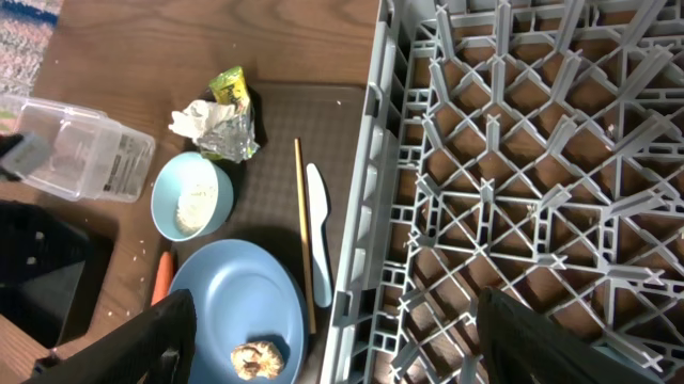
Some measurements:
**From the wrist camera view, is the light blue cup on the gripper's left side? (Y/N)**
Y

**In gripper-forward terms, how far away is the light blue cup from the tips (cm)?**
38.1

**Lateral offset, tool tip to the blue plate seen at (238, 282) (cm)? Use signs: + is left.**
13.1

**How far away along the pointing direction is the blue plate from the gripper fingertips (cm)?**
28.5

